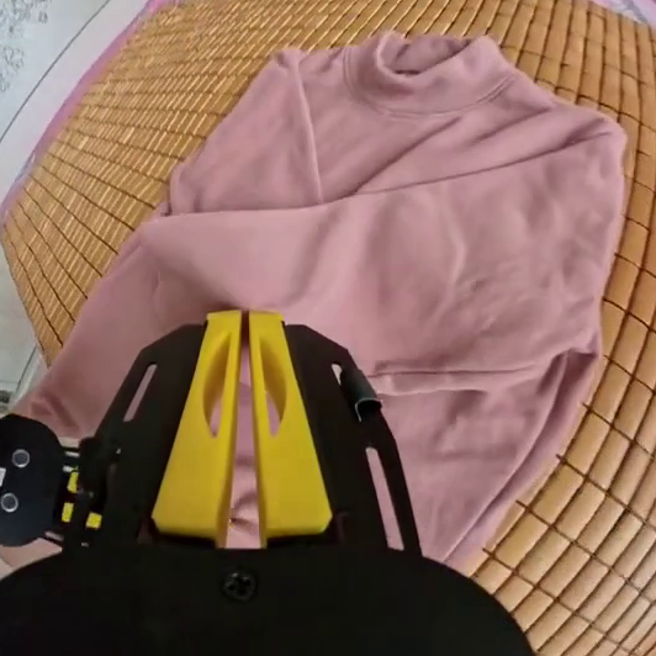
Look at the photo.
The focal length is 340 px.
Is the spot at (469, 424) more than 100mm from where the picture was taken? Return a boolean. True
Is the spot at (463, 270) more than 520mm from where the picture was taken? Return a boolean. False
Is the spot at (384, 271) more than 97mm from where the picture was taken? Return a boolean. True
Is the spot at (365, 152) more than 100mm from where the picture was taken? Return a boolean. True
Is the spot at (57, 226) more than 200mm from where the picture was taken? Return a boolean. True
